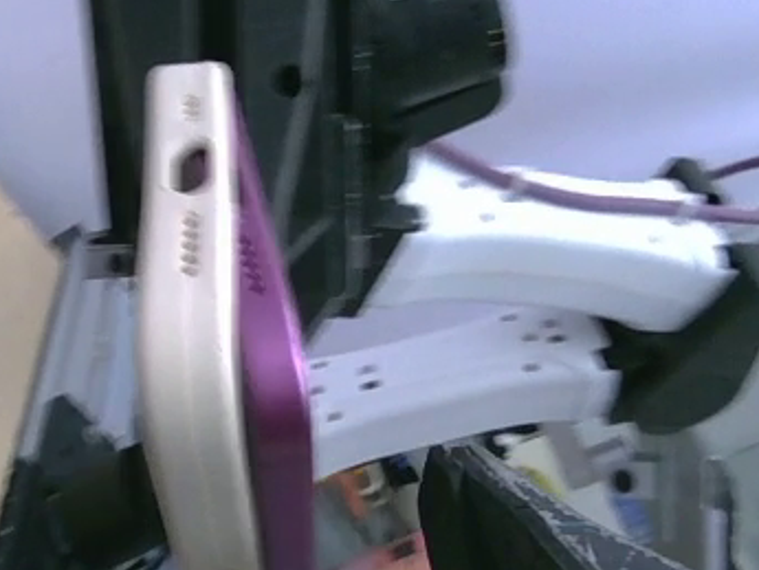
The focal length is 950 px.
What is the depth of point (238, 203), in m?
0.13
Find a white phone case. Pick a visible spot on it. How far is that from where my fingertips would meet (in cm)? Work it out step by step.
Where the fingertips would meet: at (204, 468), depth ≈ 14.8 cm
White phone case: at (196, 474), depth ≈ 11.7 cm
Forward = object depth - fingertip depth = 11.7 - 14.8 = -3.1 cm
Right of the fingertips ≈ 0.1 cm
Down from the fingertips ≈ -0.4 cm
Straight-line distance = √(forward² + right² + down²) = √((-3.1)² + 0.1² + (-0.4)²) = 3.1 cm
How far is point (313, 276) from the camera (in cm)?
25.8
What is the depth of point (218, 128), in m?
0.13
